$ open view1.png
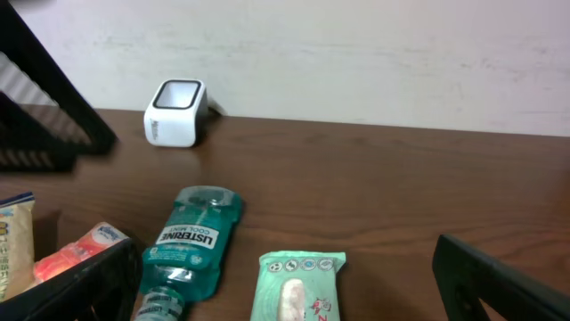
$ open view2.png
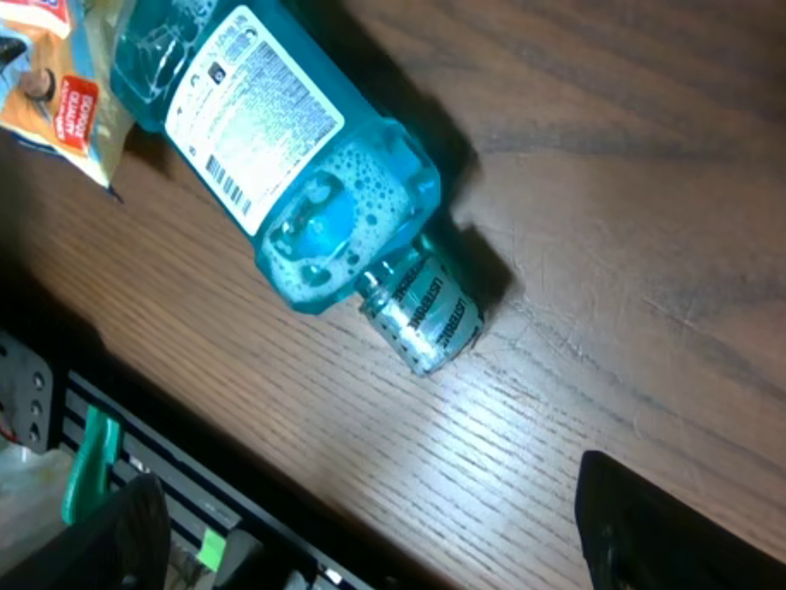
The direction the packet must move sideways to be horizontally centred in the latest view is right.
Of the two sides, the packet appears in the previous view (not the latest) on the left.
